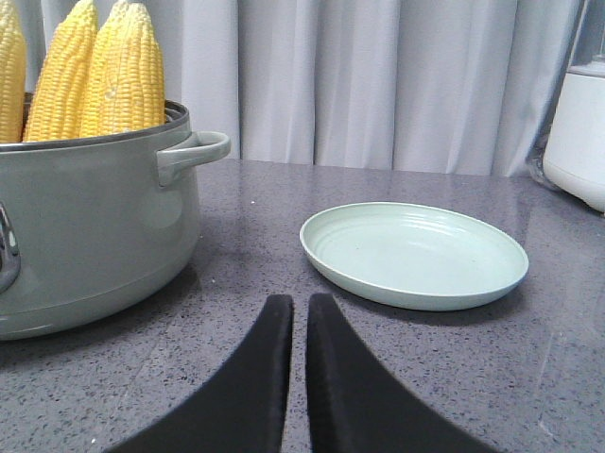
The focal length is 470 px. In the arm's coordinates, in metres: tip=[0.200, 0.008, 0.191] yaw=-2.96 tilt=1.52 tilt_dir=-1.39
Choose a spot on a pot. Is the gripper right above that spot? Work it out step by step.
Pot: pixel (85, 226)
Where the gripper would land: below the picture
Error right in the picture ≈ -0.128 m
Error up in the picture ≈ 0.159 m
Picture right, in the arm's axes = (cos(yaw), sin(yaw)) = (cos(-2.96), sin(-2.96)) = (-0.984, -0.181)
Picture up, in the arm's axes = (-sin(yaw), cos(yaw)) = (0.181, -0.984)
Move = error right × picture right + error up × picture up = -0.128 × (-0.984, -0.181) + 0.159 × (0.181, -0.984) = (0.155, -0.133) m
Target = tip + move = (0.200, 0.008) + (0.155, -0.133) = (0.355, -0.125) m
Distance to move = √(0.155² + (-0.133)²) = 0.204 m
Lined up (within 0.02 m)? 0.204 ≥ 0.02, so no
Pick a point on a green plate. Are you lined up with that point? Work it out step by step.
Green plate: pixel (416, 254)
Where the gripper would land: below the picture
Error right in the picture ≈ 0.115 m
Error up in the picture ≈ 0.293 m
Picture right, in the arm's axes = (cos(yaw), sin(yaw)) = (cos(-2.96), sin(-2.96)) = (-0.984, -0.181)
Picture up, in the arm's axes = (-sin(yaw), cos(yaw)) = (0.181, -0.984)
Move = error right × picture right + error up × picture up = 0.115 × (-0.984, -0.181) + 0.293 × (0.181, -0.984) = (-0.060, -0.309) m
Target = tip + move = (0.200, 0.008) + (-0.060, -0.309) = (0.140, -0.301) m
Distance to move = √((-0.060)² + (-0.309)²) = 0.315 m
Lined up (within 0.02 m)? 0.315 ≥ 0.02, so no
